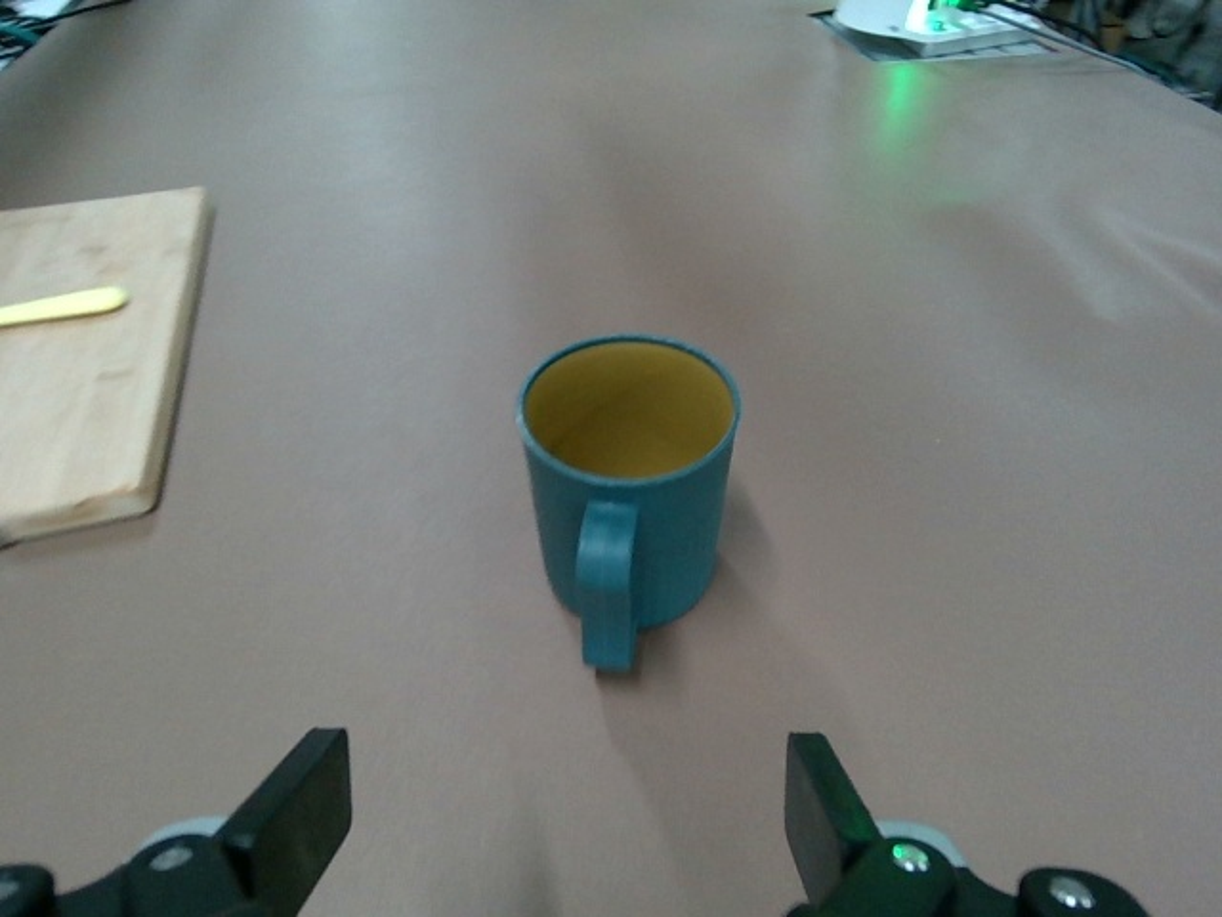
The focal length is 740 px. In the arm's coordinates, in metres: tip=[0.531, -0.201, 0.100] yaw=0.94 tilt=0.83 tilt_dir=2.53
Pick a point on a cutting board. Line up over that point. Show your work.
Cutting board: pixel (86, 365)
Spot straight below the gripper: (594, 870)
Error right in the image ≈ -0.285 m
Error up in the image ≈ 0.255 m
Image right, in the arm's axes = (cos(yaw), sin(yaw)) = (cos(0.94), sin(0.94)) = (0.590, 0.808)
Image up, in the arm's axes = (-sin(yaw), cos(yaw)) = (-0.808, 0.590)
Move = error right × image right + error up × image up = -0.285 × (0.590, 0.808) + 0.255 × (-0.808, 0.590) = (-0.374, -0.080) m
New position = tip + move = (0.531, -0.201) + (-0.374, -0.080) = (0.157, -0.281) m
Length of the move = √((-0.374)² + (-0.080)²) = 0.382 m
Lined up before the move (within 0.02 m)? 0.382 ≥ 0.02, so no
